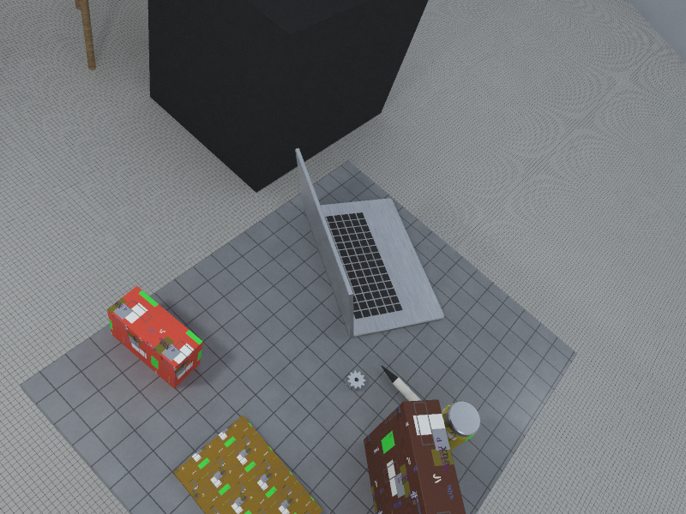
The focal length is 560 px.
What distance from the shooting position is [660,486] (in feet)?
6.01

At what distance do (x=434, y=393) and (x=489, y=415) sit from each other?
0.395ft

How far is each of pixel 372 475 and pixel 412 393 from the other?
0.592ft

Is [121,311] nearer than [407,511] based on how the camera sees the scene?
No

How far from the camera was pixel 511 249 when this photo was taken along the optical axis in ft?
7.37

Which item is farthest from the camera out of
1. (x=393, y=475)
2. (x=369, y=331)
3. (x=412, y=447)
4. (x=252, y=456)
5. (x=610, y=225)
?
(x=610, y=225)

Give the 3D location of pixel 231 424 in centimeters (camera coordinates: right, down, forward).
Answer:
(-19.3, 29.1, 96.6)

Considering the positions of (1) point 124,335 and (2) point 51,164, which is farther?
(2) point 51,164

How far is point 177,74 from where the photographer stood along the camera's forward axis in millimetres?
1969

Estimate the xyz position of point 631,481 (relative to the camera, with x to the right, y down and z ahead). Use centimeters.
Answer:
(94.0, 73.4, 181.3)

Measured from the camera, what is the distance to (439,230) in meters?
2.20

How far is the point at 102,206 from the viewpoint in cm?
185.8

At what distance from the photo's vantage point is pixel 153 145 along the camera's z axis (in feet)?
6.75

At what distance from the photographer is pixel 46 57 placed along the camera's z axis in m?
2.15

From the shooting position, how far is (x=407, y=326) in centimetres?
118.1

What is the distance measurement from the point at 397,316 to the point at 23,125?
1573 mm

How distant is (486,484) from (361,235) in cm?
57.6
